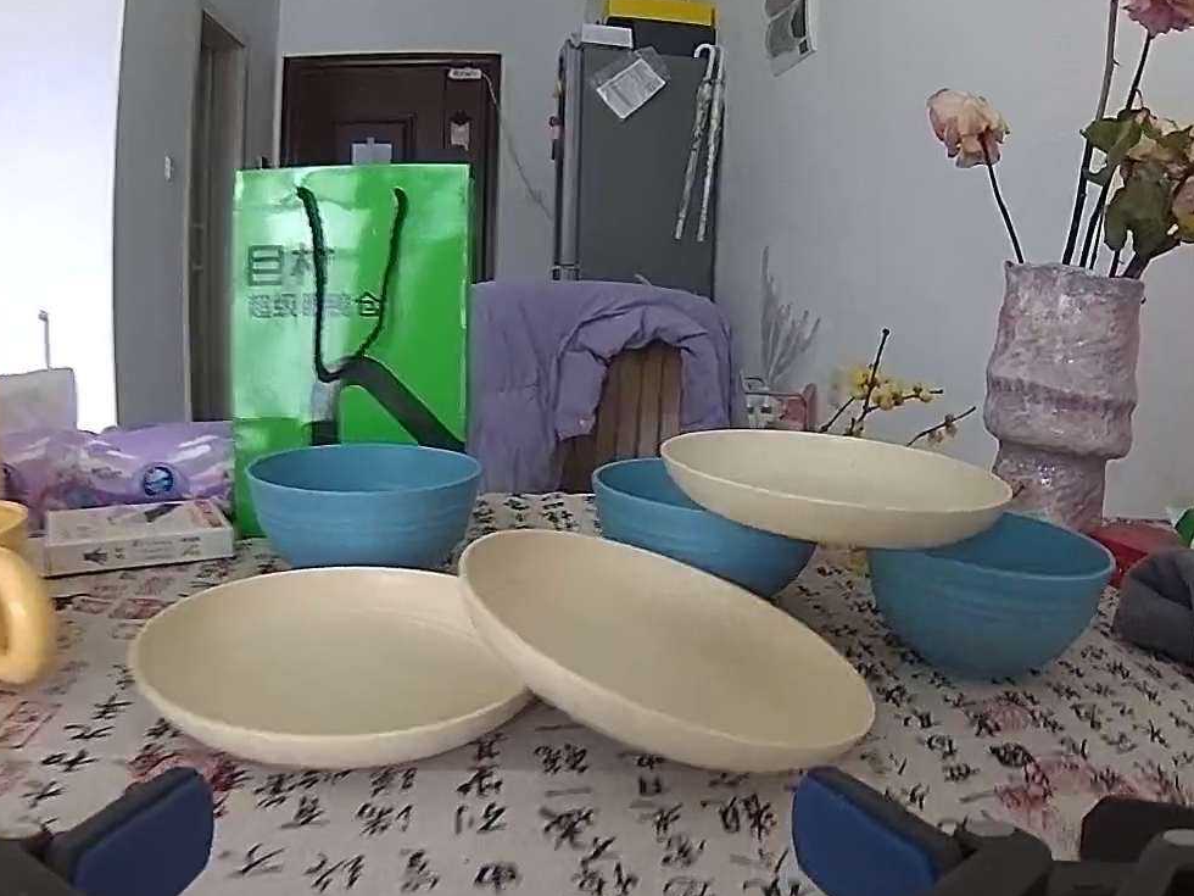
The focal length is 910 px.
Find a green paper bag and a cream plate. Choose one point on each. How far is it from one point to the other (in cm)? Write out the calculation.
Green paper bag: pixel (369, 374), depth ≈ 61.6 cm
Cream plate: pixel (640, 644), depth ≈ 42.9 cm
Difference in the image plane ≈ 22.8 cm
Depth difference = 61.6 - 42.9 = 18.7 cm
Total distance = sqrt(difference in the image plane^2 + depth difference^2) = sqrt(22.8^2 + 18.7^2) = 29.5 cm
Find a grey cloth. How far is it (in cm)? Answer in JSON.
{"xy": [1182, 605], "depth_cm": 44.9}
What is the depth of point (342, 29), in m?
4.20
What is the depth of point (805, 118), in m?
2.06
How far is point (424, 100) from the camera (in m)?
4.37
